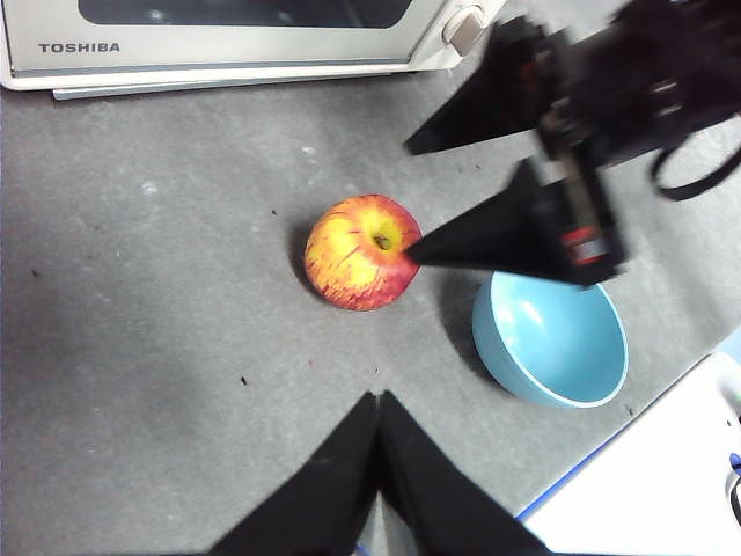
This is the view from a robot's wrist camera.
Compute the depth of the blue bowl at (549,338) in camera coordinates.
Options: 42.2 cm | 12.7 cm | 18.9 cm | 28.3 cm
42.2 cm
How much lateral travel brings the tool tip in line with the blue bowl?
Options: left 13.5 cm | right 13.5 cm
right 13.5 cm
lateral offset of the apple from the gripper fingers?
Left 1.3 cm.
What is the forward (approach-axis) distance from the jaw tips to the apple?
Options: 65.9 cm | 28.7 cm | 43.5 cm | 19.0 cm
19.0 cm
